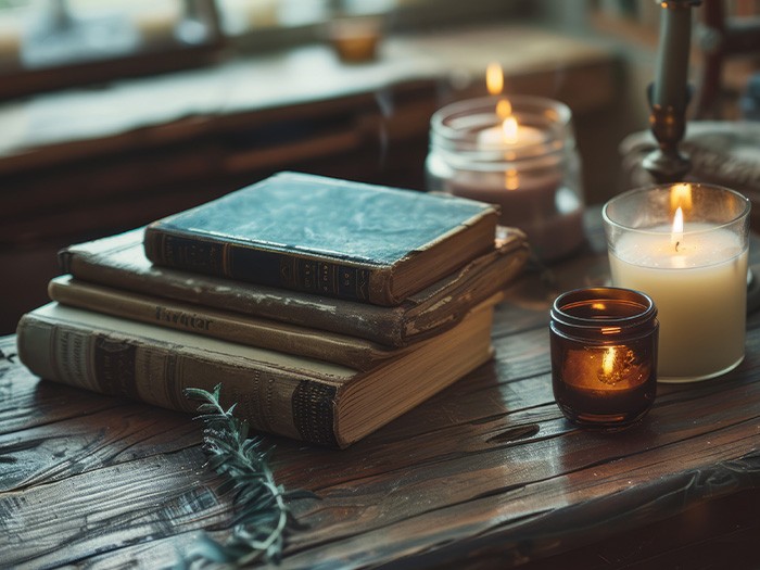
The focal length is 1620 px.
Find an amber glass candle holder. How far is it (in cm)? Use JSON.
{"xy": [604, 355], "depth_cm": 80.7}
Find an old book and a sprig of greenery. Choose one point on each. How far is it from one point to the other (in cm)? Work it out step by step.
Old book: at (248, 371), depth ≈ 83.3 cm
Sprig of greenery: at (245, 484), depth ≈ 78.9 cm
Difference in the image plane ≈ 5.3 cm
Depth difference = 83.3 − 78.9 = 4.4 cm
Distance = √(difference in the image plane² + depth difference²) = √(5.3² + 4.4²) = 6.9 cm
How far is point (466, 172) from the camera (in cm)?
105.7
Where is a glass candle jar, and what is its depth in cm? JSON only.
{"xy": [685, 270], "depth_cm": 83.9}
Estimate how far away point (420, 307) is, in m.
0.82
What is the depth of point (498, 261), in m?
0.90
